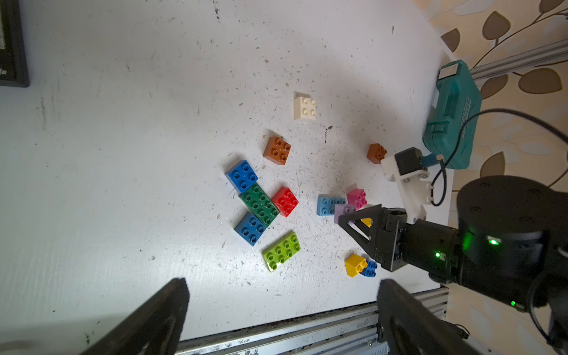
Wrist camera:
how far ahead of the gripper tips is the green long brick located at column 260, row 204 along its axis
Give it in cm. No need to be exact. 18
What is the projected distance from the fingertips to the blue brick located at column 243, row 175 along the approach direction? Give it in cm. No need to be exact. 18
How much does the wrist need to advance for the fingertips to be even with the red brick located at column 285, row 201? Give it in cm. No need to be exact. 20
How far laterally do the gripper fingers have to travel to be aligned with the green long brick located at column 260, row 204? Give it in cm. No need to be exact. Positive means left. 3
How far should you strafe to line up with the blue brick located at column 243, row 175? Give it in cm. No need to be exact. Count left as positive. 5
